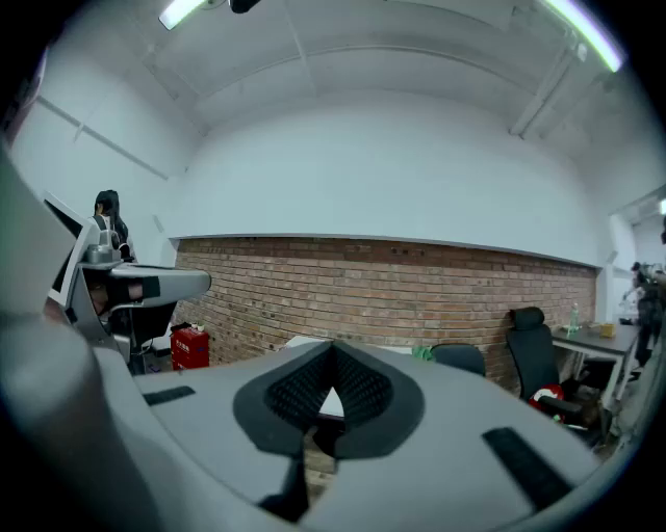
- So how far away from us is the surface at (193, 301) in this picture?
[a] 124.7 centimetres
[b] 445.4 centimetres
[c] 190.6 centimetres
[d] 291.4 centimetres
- a
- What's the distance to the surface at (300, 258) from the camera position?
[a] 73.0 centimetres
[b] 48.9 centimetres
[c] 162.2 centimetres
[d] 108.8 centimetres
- d
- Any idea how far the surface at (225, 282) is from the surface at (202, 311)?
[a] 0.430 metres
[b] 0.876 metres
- a
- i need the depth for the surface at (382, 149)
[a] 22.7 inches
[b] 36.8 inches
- b
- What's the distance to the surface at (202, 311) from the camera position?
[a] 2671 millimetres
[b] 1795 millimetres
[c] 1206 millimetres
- c
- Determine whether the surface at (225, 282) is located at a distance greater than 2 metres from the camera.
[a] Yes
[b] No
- b
